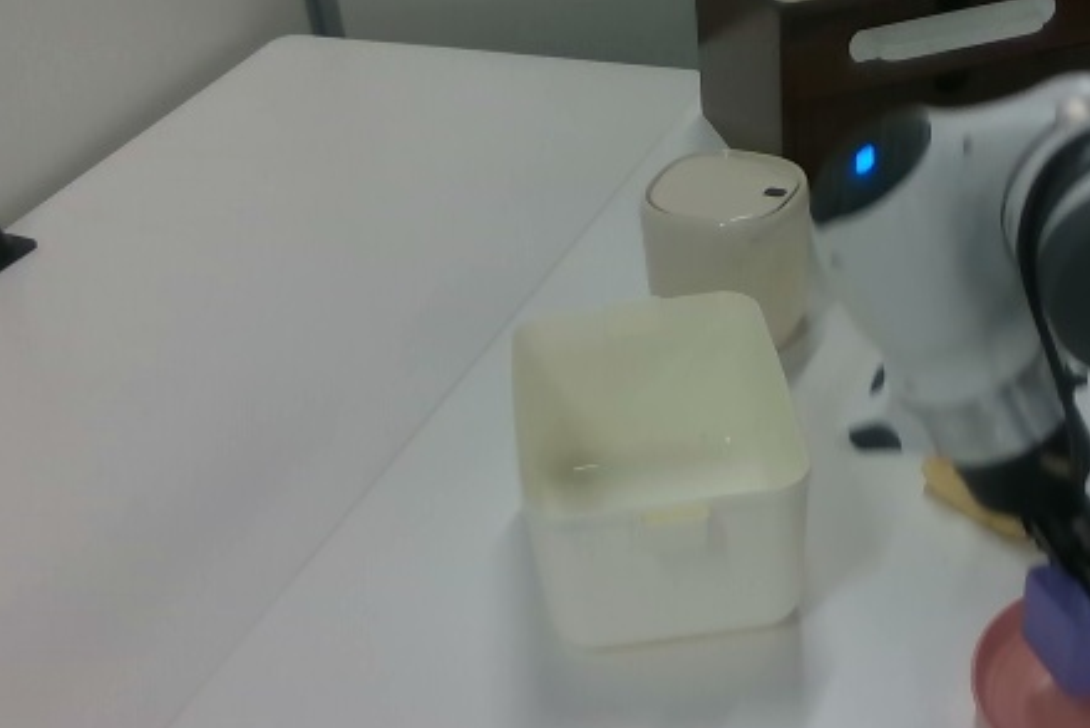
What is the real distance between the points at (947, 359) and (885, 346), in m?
0.031
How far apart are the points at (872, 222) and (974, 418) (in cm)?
12.9
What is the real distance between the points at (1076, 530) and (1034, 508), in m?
0.032
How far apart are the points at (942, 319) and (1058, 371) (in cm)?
9.0
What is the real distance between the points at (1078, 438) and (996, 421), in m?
0.069
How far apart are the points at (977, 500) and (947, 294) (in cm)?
16.5
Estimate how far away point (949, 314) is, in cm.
72.2
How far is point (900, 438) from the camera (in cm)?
81.2
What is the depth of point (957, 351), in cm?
74.0
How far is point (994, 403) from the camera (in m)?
0.759
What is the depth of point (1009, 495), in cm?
81.3
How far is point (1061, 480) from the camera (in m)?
0.808
